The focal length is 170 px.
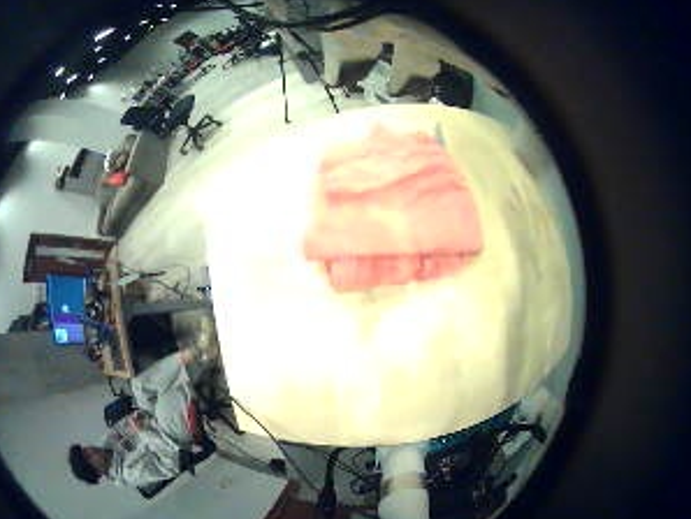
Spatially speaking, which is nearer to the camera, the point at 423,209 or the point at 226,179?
the point at 423,209

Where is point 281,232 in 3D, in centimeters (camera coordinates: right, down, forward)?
(-12.7, -5.9, 34.7)

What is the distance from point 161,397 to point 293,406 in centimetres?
94.1

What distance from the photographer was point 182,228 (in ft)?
4.141

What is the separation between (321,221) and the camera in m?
0.289

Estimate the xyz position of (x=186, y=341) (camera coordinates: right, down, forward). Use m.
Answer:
(-1.427, 0.739, 1.010)

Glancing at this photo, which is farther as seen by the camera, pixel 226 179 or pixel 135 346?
pixel 135 346

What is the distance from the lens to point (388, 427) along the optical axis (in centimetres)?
26.2

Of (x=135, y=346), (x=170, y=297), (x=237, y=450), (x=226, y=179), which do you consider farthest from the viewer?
(x=170, y=297)

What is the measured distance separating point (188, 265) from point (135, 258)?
1.547m

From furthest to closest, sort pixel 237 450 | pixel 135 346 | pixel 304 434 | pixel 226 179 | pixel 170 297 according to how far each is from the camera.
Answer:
pixel 170 297, pixel 237 450, pixel 135 346, pixel 226 179, pixel 304 434

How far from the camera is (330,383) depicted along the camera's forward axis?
285mm

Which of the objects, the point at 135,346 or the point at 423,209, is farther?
the point at 135,346

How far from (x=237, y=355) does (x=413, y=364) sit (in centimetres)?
37.7

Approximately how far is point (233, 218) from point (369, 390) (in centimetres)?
48.7

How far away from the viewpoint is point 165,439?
0.734 feet

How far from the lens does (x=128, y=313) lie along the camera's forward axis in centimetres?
37.6

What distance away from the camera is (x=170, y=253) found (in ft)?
4.016

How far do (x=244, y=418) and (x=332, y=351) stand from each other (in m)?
0.312

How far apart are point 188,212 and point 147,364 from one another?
5.485 feet

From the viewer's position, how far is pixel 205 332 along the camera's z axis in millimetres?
703

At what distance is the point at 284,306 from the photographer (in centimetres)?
31.8

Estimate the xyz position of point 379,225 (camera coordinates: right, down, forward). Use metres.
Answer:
(0.052, -0.051, 0.278)
